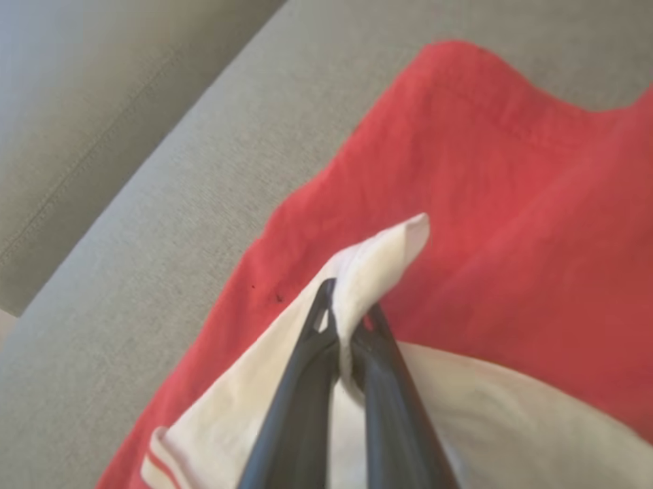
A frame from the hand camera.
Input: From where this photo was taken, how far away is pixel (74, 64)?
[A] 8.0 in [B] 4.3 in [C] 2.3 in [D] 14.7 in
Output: D
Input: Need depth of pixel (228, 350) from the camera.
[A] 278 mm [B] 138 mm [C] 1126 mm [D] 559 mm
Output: B
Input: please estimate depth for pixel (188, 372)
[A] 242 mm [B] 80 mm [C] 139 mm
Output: C
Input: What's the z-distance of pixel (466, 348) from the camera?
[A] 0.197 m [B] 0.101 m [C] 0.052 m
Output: B
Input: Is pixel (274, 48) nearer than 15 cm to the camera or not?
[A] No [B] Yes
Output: A
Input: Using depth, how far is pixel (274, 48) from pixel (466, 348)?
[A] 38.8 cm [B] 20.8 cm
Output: B
